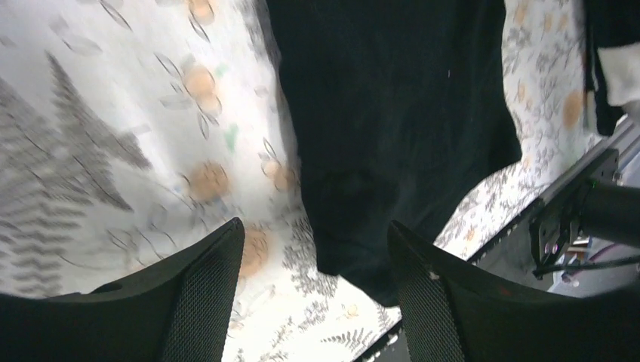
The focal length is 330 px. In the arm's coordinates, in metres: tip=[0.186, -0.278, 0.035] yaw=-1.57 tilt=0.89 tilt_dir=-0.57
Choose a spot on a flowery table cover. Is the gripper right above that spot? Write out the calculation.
Flowery table cover: at (147, 139)
Where the gripper would land: (287, 212)
Error right in the image ≈ -0.064 m
Error up in the image ≈ 0.039 m
Image right, in the arm's axes = (cos(yaw), sin(yaw)) = (cos(-1.57), sin(-1.57)) = (0.001, -1.000)
Image up, in the arm's axes = (-sin(yaw), cos(yaw)) = (1.000, 0.001)
Move = error right × image right + error up × image up = -0.064 × (0.001, -1.000) + 0.039 × (1.000, 0.001) = (0.039, 0.064) m
New position = tip + move = (0.186, -0.278) + (0.039, 0.064) = (0.225, -0.214) m
Distance to move = √(0.039² + 0.064²) = 0.075 m
Lined up (within 0.02 m)? 0.075 ≥ 0.02, so no
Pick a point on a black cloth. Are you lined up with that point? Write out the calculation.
Black cloth: at (392, 63)
Where the gripper would land: (287, 212)
Error right in the image ≈ 0.062 m
Error up in the image ≈ 0.081 m
Image right, in the arm's axes = (cos(yaw), sin(yaw)) = (cos(-1.57), sin(-1.57)) = (0.001, -1.000)
Image up, in the arm's axes = (-sin(yaw), cos(yaw)) = (1.000, 0.001)
Move = error right × image right + error up × image up = 0.062 × (0.001, -1.000) + 0.081 × (1.000, 0.001) = (0.081, -0.062) m
New position = tip + move = (0.186, -0.278) + (0.081, -0.062) = (0.267, -0.340) m
Distance to move = √(0.081² + (-0.062)²) = 0.102 m
Lined up (within 0.02 m)? 0.102 ≥ 0.02, so no
